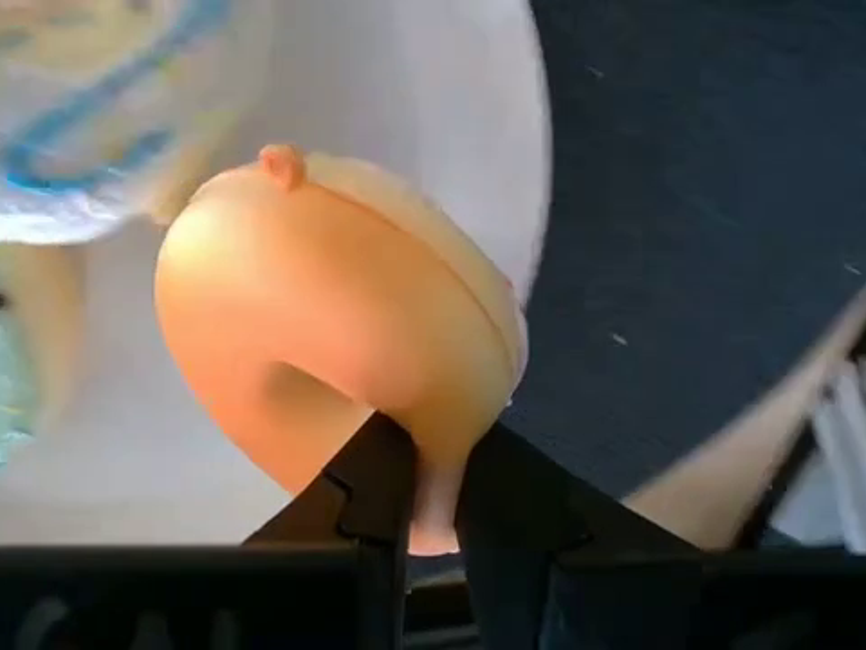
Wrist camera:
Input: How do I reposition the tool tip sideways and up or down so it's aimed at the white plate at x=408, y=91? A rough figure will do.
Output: Left 1 cm and up 6 cm.
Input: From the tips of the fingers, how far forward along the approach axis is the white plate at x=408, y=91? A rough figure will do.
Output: 6 cm.
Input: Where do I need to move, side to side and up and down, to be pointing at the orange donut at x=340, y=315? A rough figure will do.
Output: Left 2 cm and up 3 cm.
